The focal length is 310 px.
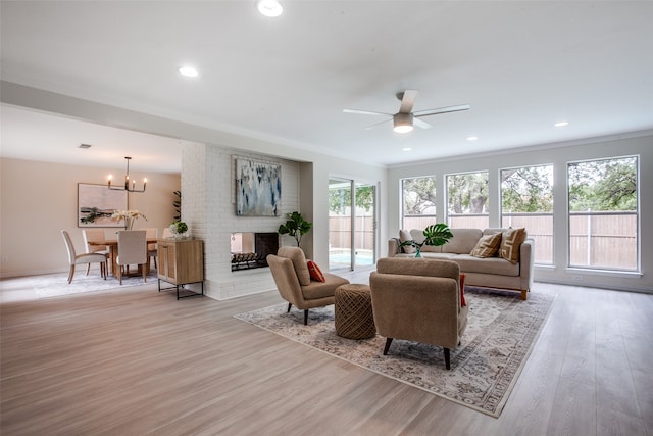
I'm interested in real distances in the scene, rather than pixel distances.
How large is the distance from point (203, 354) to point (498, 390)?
234 cm

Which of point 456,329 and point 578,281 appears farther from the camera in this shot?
point 578,281

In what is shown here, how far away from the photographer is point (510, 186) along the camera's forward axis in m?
6.28

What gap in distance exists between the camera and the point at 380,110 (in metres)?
4.03

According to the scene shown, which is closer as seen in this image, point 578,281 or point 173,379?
point 173,379

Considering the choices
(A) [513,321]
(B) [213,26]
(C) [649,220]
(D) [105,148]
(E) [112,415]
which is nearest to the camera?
(E) [112,415]

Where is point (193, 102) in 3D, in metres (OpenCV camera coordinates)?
(-1.60, -1.39, 3.72)

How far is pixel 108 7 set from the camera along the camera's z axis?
2.05 meters

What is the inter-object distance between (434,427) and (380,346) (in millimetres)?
1129

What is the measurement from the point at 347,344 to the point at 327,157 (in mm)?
4160

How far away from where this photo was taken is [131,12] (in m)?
2.10

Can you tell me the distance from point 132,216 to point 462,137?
21.9ft

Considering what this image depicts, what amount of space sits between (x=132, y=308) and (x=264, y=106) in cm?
322

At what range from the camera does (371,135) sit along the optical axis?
17.0 feet

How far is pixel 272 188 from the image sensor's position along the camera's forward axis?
5691 mm

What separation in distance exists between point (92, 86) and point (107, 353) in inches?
105

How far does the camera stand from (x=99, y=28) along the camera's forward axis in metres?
2.27

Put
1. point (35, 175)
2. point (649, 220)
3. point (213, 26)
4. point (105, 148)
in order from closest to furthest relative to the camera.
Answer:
point (213, 26) < point (649, 220) < point (105, 148) < point (35, 175)

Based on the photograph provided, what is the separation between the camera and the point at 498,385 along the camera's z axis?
219 cm

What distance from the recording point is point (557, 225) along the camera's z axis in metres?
5.66

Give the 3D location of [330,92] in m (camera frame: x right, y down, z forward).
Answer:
(0.04, -1.39, 3.42)

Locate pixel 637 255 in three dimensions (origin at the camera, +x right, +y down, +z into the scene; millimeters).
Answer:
(5084, 618, 5066)
